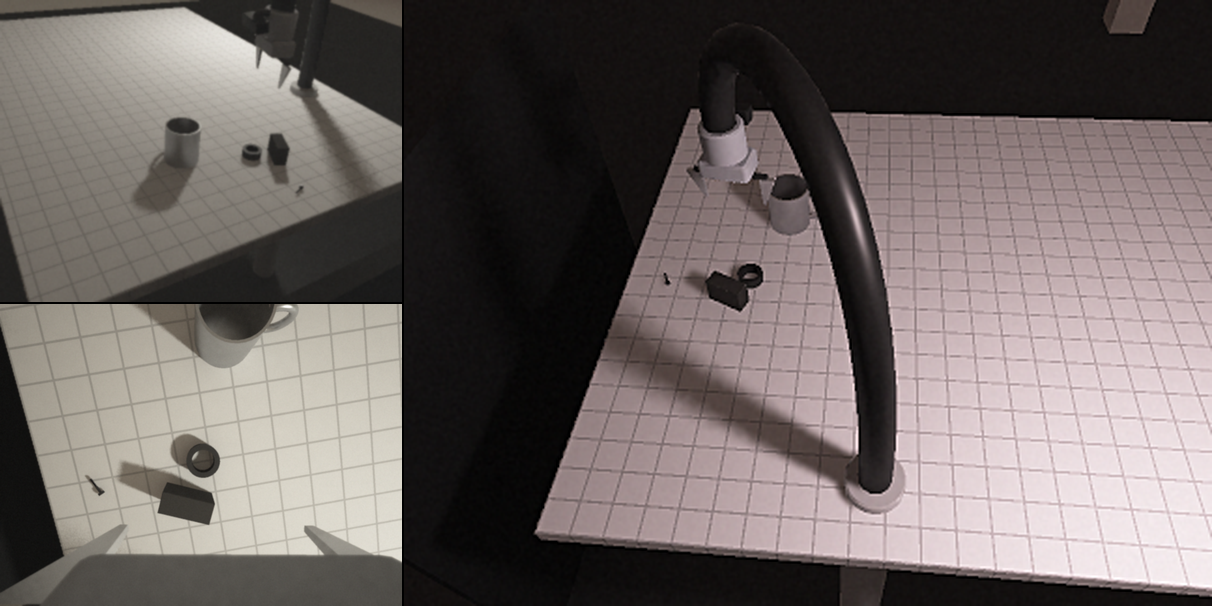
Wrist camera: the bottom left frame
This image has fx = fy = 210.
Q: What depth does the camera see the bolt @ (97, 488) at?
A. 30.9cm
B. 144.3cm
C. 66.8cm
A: A
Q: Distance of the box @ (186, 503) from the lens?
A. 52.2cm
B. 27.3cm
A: B
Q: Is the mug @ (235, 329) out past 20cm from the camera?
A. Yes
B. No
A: A
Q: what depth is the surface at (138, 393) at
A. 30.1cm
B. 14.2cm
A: A
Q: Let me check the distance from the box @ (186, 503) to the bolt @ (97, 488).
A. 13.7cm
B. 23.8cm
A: A
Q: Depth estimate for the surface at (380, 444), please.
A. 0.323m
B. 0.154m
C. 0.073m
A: A
